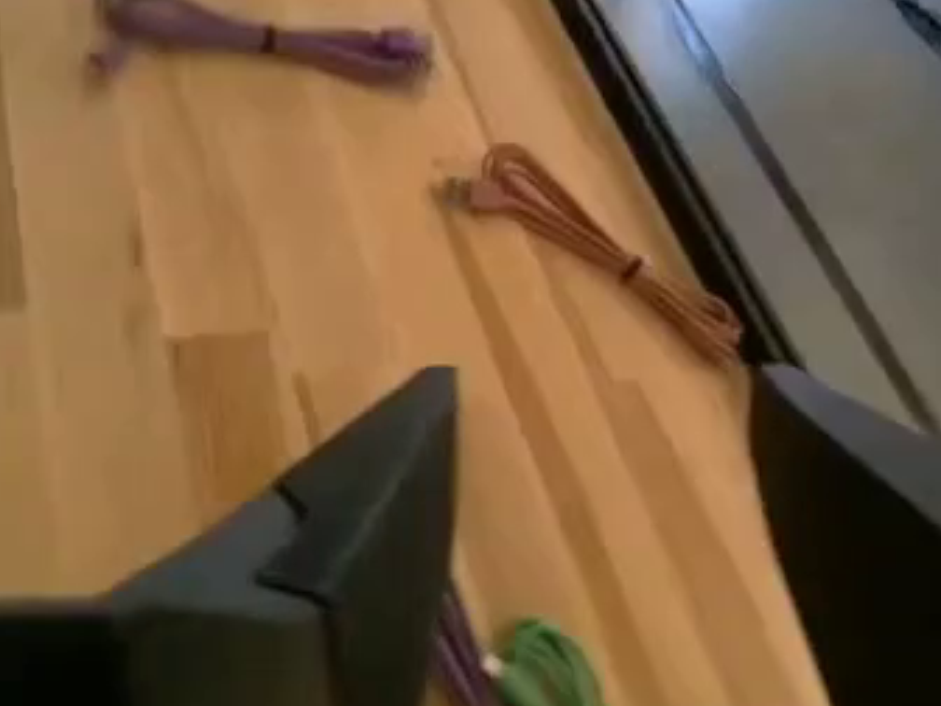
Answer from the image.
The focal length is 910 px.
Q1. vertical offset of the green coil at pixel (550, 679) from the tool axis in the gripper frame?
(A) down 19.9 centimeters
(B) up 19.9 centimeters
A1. A

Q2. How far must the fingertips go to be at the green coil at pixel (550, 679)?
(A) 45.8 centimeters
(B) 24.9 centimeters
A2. B

